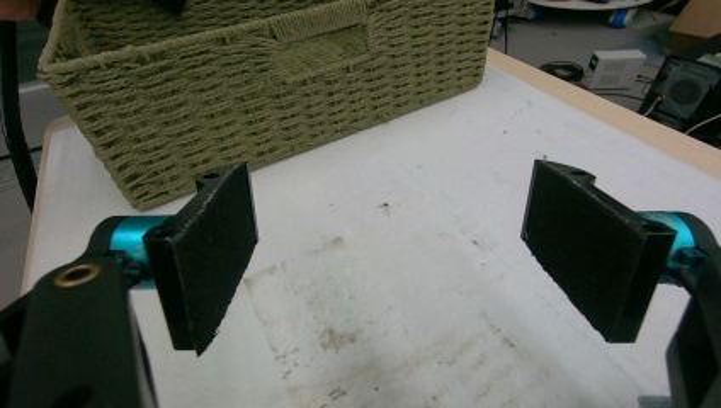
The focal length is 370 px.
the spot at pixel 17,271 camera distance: 1160mm
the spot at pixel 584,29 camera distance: 2309mm
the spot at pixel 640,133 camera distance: 362mm
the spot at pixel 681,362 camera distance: 64mm
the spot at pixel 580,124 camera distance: 365mm
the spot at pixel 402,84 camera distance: 374mm
